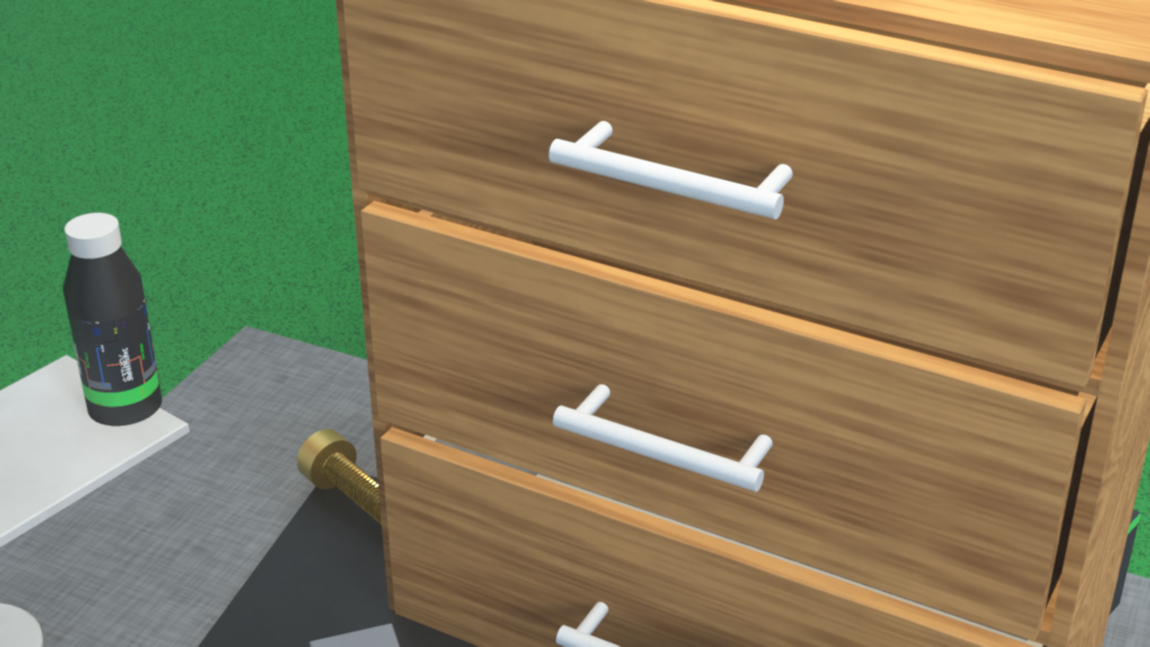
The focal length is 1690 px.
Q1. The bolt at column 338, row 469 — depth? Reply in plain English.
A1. It's roughly 115.1 cm from the lens.

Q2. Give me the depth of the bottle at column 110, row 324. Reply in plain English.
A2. It's about 99.3 cm away.

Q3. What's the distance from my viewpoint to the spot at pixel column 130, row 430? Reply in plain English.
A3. Close to 102.8 cm.

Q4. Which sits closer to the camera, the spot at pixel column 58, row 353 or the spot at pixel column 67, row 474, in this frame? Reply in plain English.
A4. Going with the spot at pixel column 67, row 474.

